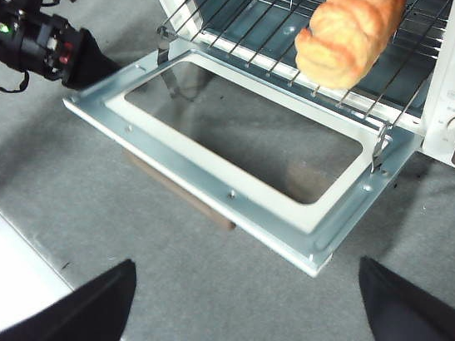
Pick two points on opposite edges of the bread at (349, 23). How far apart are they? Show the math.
Physical span ≈ 5.9 cm
Endpoints: (321, 3), (384, 48)
Span in pixels = √((384 - 321)² + (48 - 3)²) = 77 px
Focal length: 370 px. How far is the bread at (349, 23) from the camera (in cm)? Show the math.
Distance = focal length · physical span / span in pixels = 370 · 5.9 / 77 = 28.4 cm
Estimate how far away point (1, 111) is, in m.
0.532
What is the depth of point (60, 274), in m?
0.389
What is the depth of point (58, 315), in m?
0.086
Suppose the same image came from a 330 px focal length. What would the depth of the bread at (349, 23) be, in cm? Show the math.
Distance = focal length · physical span / span in pixels = 330 · 5.9 / 77 = 25.3 cm
